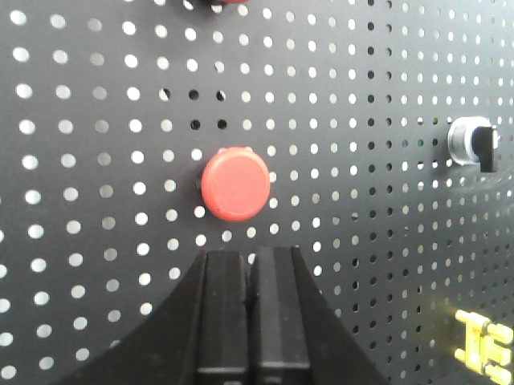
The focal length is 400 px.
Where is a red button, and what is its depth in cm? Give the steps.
Location: (236, 176)
Edges: (235, 147), (235, 220)
Apparent span = 220 - 147 = 73 px
Actual span ~ 3.9 cm
Depth = focal length * actual span / apparent span = 400 * 3.9 / 73 = 21.4 cm
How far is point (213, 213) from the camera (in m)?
0.21
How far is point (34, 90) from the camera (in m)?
0.18
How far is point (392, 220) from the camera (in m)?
0.29
